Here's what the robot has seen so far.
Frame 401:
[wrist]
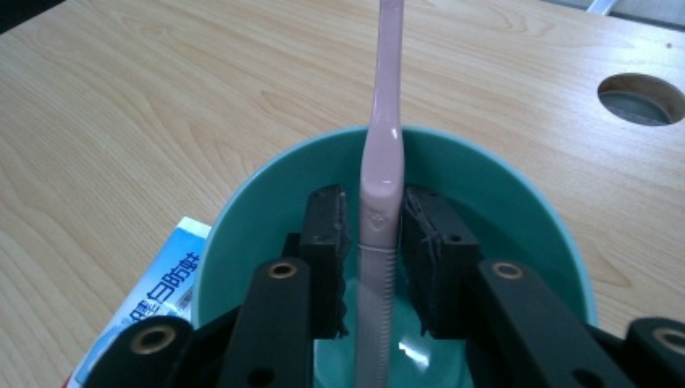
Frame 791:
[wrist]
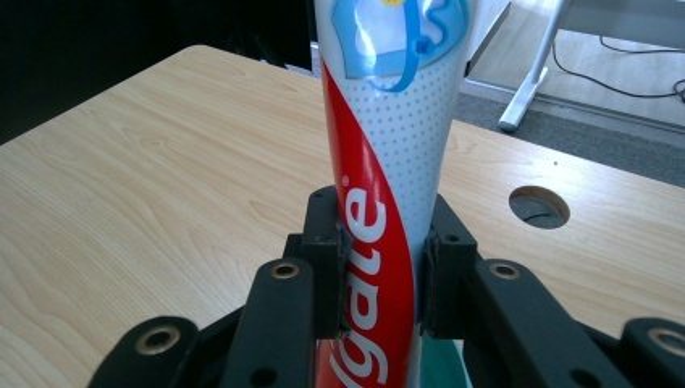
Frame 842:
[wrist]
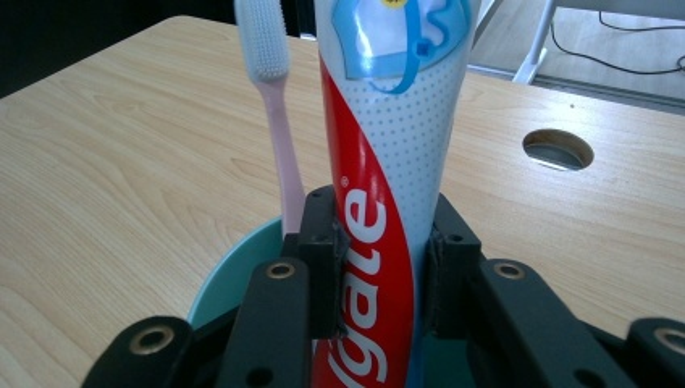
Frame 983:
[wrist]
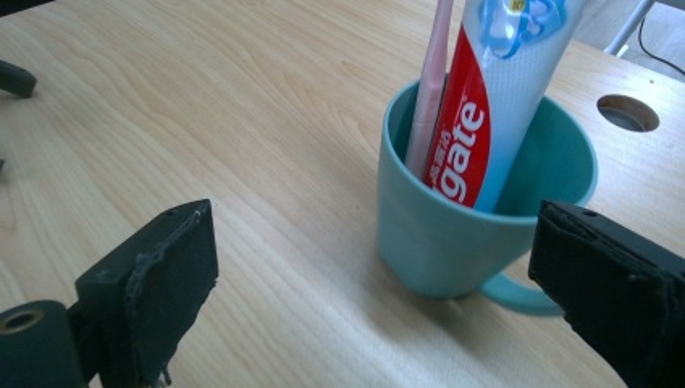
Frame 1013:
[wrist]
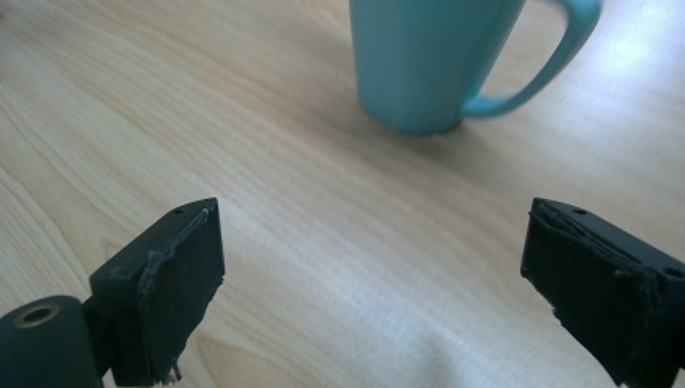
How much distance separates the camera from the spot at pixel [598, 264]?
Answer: 7.0 cm
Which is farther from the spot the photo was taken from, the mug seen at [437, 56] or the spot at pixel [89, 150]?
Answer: The spot at pixel [89, 150]
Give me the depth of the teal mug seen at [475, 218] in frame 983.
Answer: 13.4 cm
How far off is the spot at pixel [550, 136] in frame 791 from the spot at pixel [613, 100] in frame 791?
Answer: 35.2 cm
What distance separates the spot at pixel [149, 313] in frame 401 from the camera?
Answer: 16.1 cm
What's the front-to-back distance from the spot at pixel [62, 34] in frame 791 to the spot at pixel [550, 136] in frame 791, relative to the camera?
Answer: 36.5 cm
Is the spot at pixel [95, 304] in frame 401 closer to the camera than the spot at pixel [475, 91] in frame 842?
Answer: Yes
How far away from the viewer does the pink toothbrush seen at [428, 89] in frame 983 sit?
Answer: 15.8 cm
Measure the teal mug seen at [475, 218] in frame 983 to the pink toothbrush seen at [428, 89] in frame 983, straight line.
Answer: 6.3 cm
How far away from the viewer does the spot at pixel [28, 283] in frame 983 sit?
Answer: 20.8 cm
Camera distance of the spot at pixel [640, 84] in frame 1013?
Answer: 23.0 cm
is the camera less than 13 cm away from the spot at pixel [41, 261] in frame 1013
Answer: No
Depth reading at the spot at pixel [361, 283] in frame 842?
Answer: 8.1 cm
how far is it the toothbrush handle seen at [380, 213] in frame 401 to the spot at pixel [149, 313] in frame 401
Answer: 13.2 cm
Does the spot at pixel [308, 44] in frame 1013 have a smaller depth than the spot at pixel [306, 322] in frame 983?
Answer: No
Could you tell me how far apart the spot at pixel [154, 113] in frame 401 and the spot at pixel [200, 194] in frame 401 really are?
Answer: 9.8 cm
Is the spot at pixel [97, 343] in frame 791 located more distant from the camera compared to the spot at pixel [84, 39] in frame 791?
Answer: No
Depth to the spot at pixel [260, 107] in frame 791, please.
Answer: 43.4 cm
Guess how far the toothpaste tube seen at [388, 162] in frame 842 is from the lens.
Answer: 7.3 cm
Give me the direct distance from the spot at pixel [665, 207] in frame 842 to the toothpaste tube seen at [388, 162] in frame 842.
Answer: 25.2 cm
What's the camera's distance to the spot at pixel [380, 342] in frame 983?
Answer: 19.2 cm
